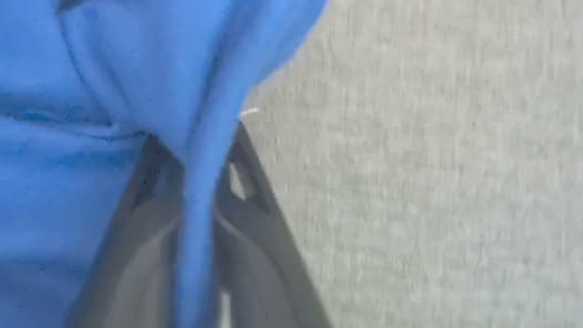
[request] how far away is the surface at (286, 157) from the camera in this shot
Report lengths in centimeters. A rough figure will do. Just the number.
[reply] 15
[request] How far away does the surface at (394, 198) sit from the point where this was shot (centimeters)? A rough figure will do. Just the number.
[reply] 15
[request] How far off is the surface at (286, 157) from the surface at (457, 6) (centimeters)? A rough figure will do. Just the number.
[reply] 6
[request] Work out how far the surface at (457, 6) is from the camera's viewpoint. Report lengths in centimeters. A rough figure will do. Just the number.
[reply] 16
[request] Taking 10 cm as the threshold, is the surface at (478, 180) beyond it from the camera? (Y/N)
[reply] Y
